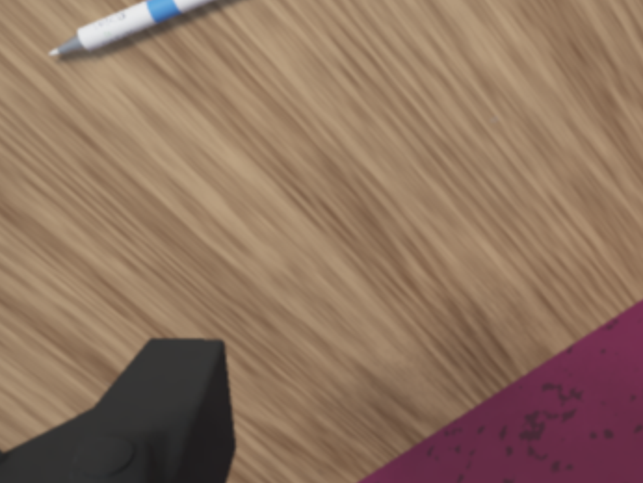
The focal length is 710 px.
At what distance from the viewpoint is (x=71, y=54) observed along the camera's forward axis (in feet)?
0.841

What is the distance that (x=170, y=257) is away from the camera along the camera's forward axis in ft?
0.964

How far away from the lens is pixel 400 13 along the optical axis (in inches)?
9.70

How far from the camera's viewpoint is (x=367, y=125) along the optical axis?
0.266 metres

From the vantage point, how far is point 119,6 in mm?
248

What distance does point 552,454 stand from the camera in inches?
10.82

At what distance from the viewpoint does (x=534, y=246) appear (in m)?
0.288

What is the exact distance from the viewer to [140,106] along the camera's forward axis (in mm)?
265
